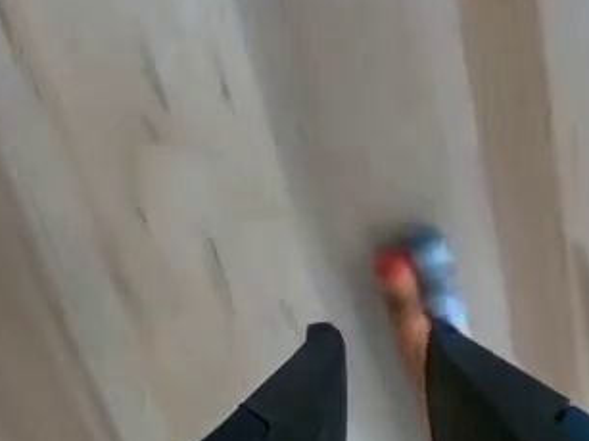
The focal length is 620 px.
The crayon at pixel (411,277) lies at roughly 14.2 cm from the camera.
The camera is separated from the spot at (83,125) by 13.5 cm.
The camera sees the spot at (472,296) at a depth of 14.9 cm.
Relative to the camera, the spot at (22,278) sits at a depth of 14.6 cm.
